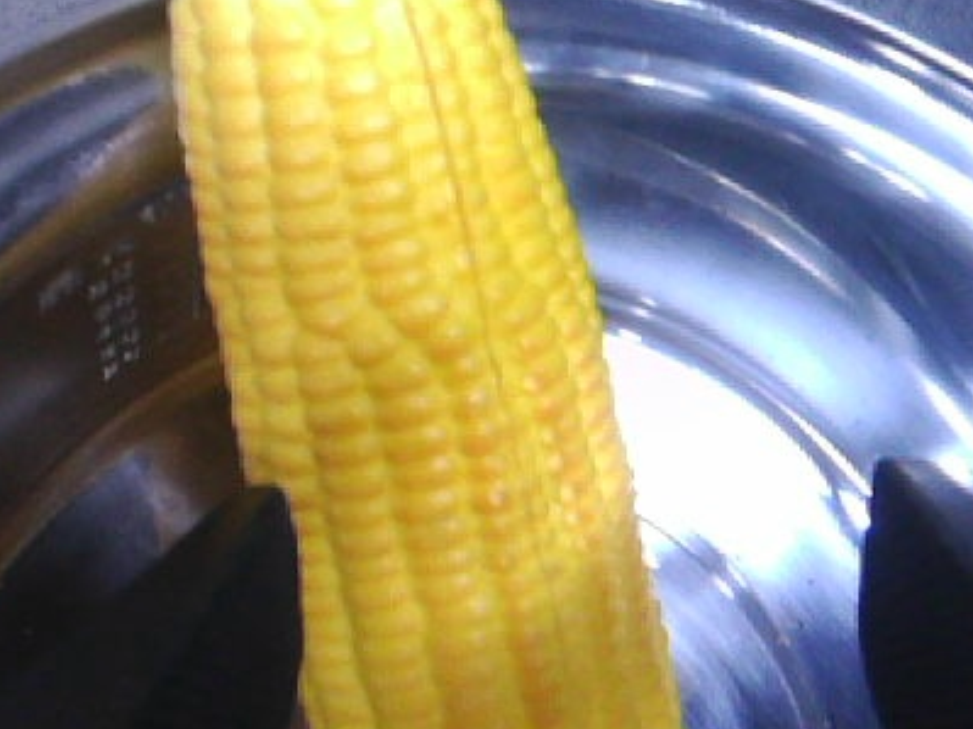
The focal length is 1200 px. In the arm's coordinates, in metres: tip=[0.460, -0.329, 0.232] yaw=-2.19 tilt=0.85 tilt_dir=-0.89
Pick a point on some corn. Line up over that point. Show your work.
Corn: pixel (398, 281)
Going straight down, the gripper lands at: (533, 572)
Gap right in the image ≈ -0.019 m
Gap up in the image ≈ 0.027 m
Image right, in the arm's axes = (cos(yaw), sin(yaw)) = (cos(-2.19), sin(-2.19)) = (-0.580, -0.814)
Image up, in the arm's axes = (-sin(yaw), cos(yaw)) = (0.814, -0.580)
Move = gap right * image right + gap up * image up = -0.019 * (-0.580, -0.814) + 0.027 * (0.814, -0.580) = (0.033, 0.000) m
Goal = tip + move = (0.460, -0.329) + (0.033, 0.000) = (0.493, -0.329) m
Distance to move = sqrt(0.033^2 + 0.000^2) = 0.033 m
Already lined up (within 0.02 m)? 0.033 >= 0.02, so no
